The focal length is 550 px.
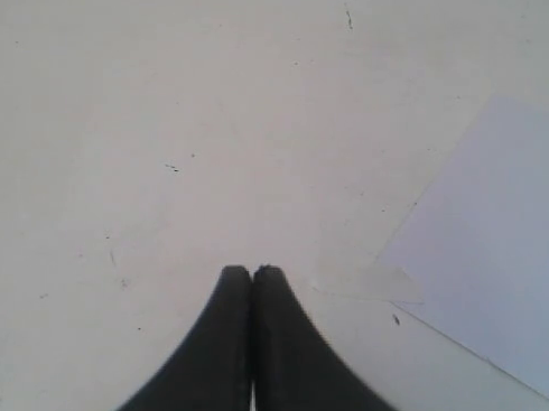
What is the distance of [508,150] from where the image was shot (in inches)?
14.56

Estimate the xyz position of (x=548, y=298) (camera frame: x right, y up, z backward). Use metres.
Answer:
(0.136, -0.046, -0.291)

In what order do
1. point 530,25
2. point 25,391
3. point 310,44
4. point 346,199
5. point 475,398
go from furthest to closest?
point 530,25 > point 310,44 > point 346,199 > point 475,398 > point 25,391

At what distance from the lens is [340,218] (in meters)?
0.311

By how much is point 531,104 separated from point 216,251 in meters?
0.266

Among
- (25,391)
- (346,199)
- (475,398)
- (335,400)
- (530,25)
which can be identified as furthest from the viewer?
(530,25)

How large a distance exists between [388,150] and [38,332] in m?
0.228

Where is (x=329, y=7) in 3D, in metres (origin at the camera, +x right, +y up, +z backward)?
(0.049, 0.173, -0.473)

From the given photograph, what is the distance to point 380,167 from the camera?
0.345 m

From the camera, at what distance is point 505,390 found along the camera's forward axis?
25.6 cm

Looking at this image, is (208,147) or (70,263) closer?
(70,263)

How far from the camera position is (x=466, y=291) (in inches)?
11.34

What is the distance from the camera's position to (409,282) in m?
0.287

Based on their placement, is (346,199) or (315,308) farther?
(346,199)

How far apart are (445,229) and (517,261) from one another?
0.126 ft

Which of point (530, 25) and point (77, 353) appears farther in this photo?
point (530, 25)

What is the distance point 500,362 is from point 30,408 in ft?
0.666

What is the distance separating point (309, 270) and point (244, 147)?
97mm

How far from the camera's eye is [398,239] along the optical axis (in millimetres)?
306

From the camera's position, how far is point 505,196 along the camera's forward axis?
33.9 centimetres

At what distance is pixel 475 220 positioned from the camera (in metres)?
0.323

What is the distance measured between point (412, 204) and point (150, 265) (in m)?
0.154

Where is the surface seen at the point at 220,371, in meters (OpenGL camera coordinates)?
(-0.008, -0.023, -0.079)
